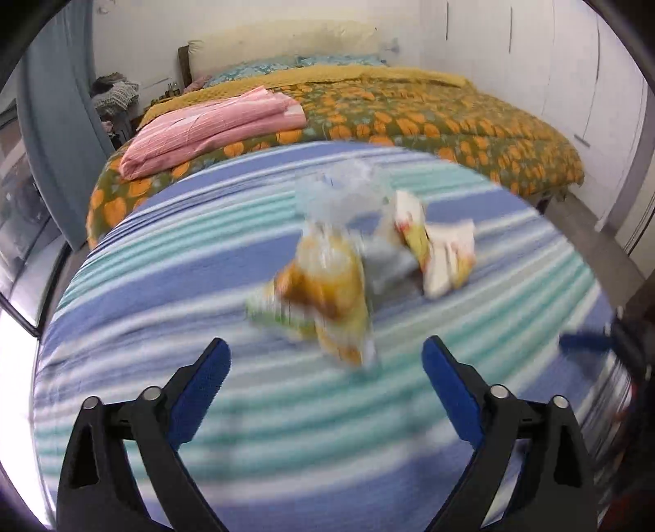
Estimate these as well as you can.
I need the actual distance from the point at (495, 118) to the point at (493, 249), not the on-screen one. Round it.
That's roughly 73 centimetres.
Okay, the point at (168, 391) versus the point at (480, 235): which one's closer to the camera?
That would be the point at (168, 391).
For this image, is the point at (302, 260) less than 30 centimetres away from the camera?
Yes.
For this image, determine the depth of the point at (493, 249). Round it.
The camera is 21 centimetres from the point at (493, 249).
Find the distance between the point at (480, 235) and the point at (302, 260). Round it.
About 19 centimetres, straight-line.
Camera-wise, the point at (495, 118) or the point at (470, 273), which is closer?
The point at (470, 273) sits closer.
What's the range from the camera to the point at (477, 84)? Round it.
Approximately 144 centimetres.
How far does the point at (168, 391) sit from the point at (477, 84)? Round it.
Roughly 262 centimetres in a straight line.
